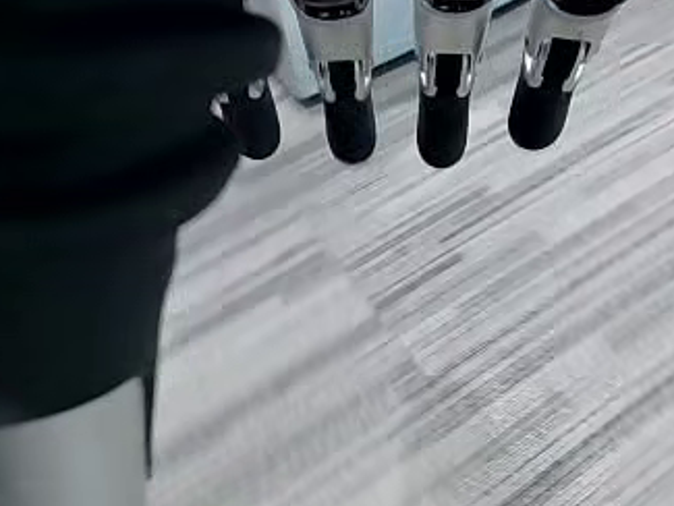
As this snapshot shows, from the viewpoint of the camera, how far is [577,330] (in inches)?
27.40

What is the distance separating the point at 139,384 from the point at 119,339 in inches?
0.70

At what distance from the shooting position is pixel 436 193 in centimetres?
84.3

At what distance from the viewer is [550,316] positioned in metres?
0.713

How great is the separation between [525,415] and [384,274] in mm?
236

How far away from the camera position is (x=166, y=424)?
0.711 metres

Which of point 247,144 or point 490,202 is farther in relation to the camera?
point 490,202

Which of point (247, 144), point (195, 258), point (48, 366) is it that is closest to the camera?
point (48, 366)

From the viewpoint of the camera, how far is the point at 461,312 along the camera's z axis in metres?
0.734

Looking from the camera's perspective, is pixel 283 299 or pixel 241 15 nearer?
pixel 241 15

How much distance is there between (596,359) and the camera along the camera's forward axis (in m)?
0.671

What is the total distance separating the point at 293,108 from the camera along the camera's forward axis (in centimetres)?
97.6

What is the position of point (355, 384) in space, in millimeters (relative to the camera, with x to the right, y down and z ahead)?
(21, 143, 700)

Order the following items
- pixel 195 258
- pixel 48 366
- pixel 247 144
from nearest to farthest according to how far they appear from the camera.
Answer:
pixel 48 366, pixel 247 144, pixel 195 258

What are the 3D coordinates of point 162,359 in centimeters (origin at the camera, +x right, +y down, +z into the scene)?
(-19.7, 12.3, 75.8)

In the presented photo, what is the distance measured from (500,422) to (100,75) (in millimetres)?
648

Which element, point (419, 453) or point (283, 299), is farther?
point (283, 299)

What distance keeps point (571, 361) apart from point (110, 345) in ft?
2.207

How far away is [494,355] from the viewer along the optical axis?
0.694 m

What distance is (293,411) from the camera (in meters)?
0.695

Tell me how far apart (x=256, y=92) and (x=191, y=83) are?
0.292ft

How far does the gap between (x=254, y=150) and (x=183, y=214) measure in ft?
0.352

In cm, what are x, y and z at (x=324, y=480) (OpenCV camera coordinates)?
(-1.2, 22.8, 64.4)
